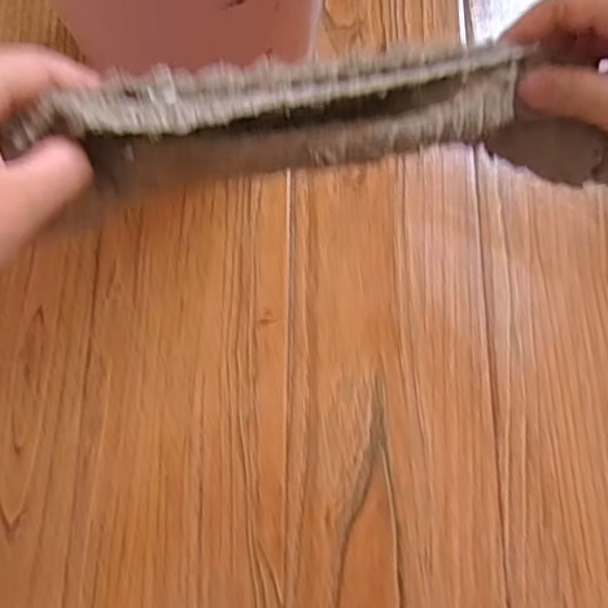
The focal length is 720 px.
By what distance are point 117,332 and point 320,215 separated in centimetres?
18.5

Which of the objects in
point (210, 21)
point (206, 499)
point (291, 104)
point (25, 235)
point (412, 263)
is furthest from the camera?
point (412, 263)

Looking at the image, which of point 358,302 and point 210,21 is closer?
point 210,21

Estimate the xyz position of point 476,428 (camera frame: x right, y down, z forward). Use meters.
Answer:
(0.126, 0.091, 0.536)

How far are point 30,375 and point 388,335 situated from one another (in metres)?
0.273

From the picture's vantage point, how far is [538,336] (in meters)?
0.556

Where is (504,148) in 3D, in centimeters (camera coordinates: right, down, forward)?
(9.7, -7.5, 35.1)

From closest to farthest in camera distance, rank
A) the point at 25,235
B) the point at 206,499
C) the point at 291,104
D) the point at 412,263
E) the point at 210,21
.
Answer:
1. the point at 25,235
2. the point at 291,104
3. the point at 210,21
4. the point at 206,499
5. the point at 412,263

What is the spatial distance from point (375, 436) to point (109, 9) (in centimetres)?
33.8

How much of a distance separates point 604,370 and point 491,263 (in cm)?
11.5

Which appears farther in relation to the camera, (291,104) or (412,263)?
(412,263)

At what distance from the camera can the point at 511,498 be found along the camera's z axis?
1.714ft

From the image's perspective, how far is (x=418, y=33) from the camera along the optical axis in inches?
24.94

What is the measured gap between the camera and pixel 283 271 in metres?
0.569

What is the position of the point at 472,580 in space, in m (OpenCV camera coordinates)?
(0.116, 0.189, 0.506)

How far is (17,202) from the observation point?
25.0 centimetres

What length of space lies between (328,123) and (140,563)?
0.351 metres

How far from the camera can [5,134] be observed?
0.881ft

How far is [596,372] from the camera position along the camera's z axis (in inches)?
21.62

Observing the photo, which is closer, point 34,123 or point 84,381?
point 34,123

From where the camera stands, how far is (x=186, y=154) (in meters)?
0.298

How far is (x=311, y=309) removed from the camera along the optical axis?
560mm

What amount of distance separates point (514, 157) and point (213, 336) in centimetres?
28.2
